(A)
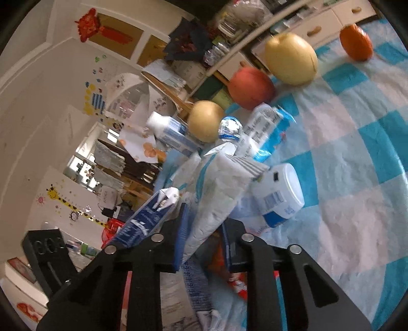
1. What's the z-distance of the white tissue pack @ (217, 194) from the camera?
9.2 cm
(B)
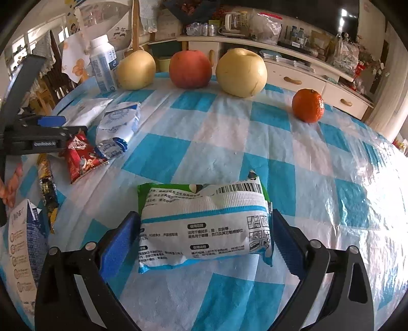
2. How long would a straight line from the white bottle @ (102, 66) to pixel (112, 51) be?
3.8 cm
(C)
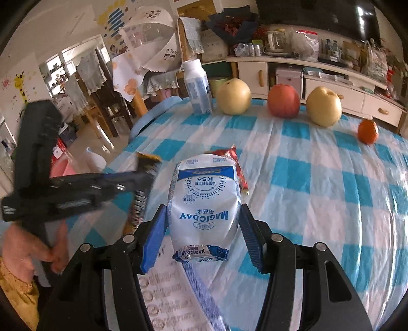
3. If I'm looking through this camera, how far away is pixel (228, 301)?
10.7 cm
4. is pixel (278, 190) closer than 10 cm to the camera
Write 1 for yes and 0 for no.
0
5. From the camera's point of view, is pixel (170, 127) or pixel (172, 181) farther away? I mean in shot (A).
pixel (172, 181)
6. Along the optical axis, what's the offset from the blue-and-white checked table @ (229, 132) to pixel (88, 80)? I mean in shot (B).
14.1 cm
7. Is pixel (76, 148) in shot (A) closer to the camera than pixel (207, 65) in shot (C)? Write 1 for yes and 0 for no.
0
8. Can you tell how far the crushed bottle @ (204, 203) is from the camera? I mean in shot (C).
10.9 cm
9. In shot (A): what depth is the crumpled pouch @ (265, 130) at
16.6 cm
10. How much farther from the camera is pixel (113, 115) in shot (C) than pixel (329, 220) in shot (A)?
128.1 cm
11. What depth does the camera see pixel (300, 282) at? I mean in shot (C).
9.9 cm
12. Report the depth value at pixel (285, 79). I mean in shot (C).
92.7 cm
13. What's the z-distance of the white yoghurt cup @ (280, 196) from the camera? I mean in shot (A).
10.4 cm
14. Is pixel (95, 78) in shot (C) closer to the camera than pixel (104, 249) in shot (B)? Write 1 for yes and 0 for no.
0
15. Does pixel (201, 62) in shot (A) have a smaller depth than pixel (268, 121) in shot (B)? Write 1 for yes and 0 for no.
0
